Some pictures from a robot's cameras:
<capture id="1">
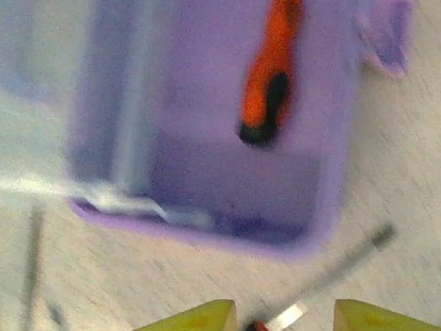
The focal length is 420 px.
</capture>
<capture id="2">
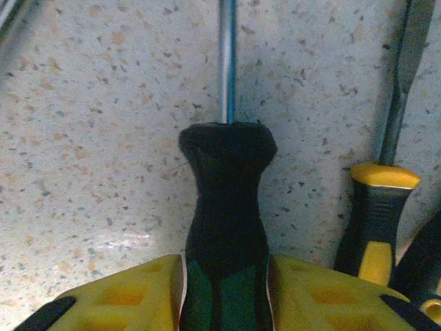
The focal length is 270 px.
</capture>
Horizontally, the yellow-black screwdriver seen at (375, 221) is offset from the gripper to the right.
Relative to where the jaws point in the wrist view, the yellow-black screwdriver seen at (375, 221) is 23 mm up.
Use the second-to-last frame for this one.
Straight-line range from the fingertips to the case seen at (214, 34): 243 mm.
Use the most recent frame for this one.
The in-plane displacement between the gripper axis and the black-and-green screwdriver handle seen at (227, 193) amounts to 0 mm right and 37 mm up.
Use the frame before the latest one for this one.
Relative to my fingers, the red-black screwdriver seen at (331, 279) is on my right.
